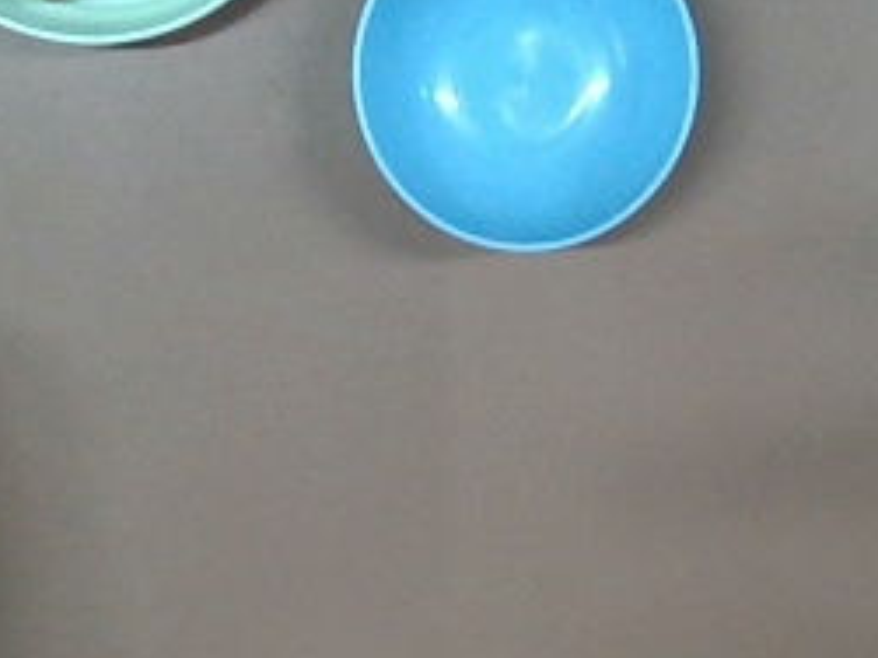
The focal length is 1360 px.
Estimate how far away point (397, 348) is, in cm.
61.2
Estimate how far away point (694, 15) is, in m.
0.573
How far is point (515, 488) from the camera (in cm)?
62.8
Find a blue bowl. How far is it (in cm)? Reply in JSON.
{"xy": [529, 71], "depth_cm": 57.6}
